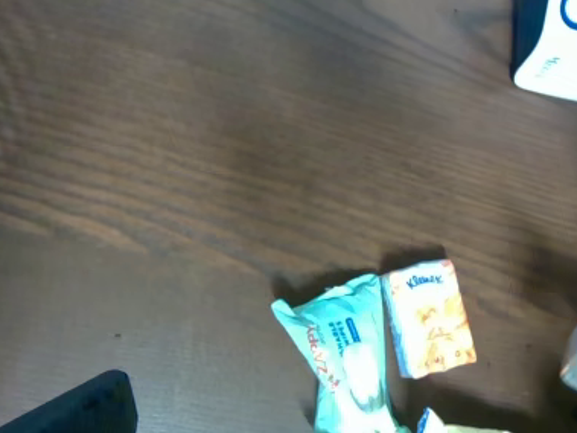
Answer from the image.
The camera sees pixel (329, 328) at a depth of 312 millimeters.
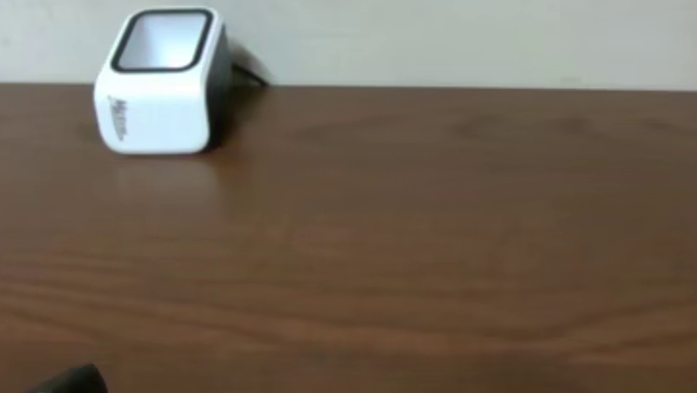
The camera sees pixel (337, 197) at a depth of 446 millimeters.
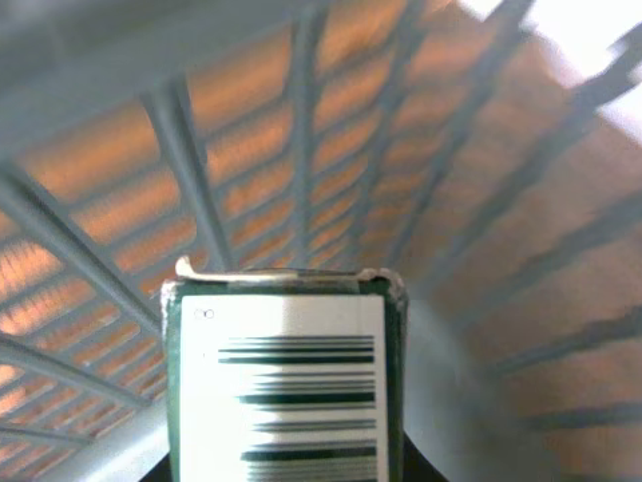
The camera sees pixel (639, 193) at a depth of 144 millimeters.
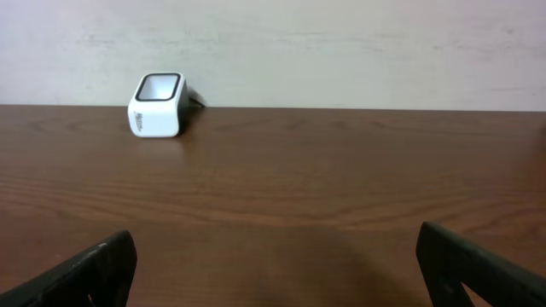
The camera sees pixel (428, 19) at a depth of 495 millimeters.
